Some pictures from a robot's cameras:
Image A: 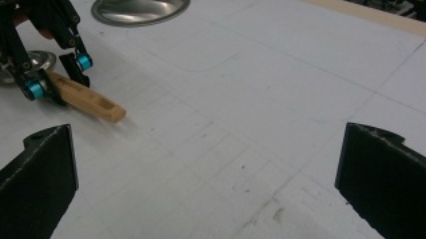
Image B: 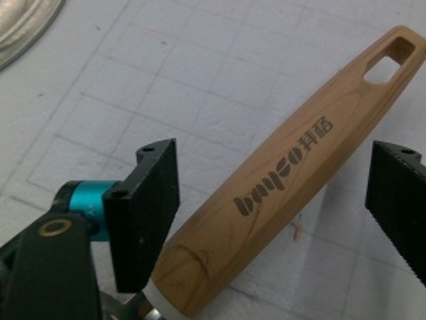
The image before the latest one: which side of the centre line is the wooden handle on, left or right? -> Left
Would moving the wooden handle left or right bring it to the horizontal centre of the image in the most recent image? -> Left
